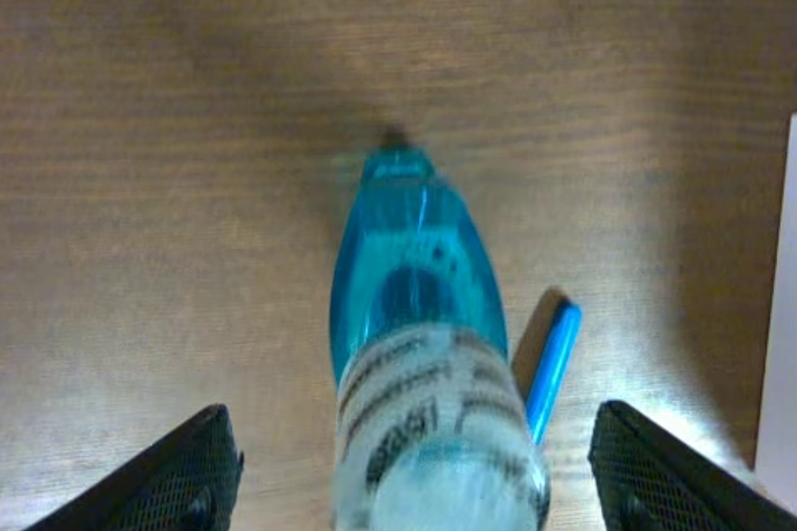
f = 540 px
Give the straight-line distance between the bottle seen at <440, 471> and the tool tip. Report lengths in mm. 24 mm away.
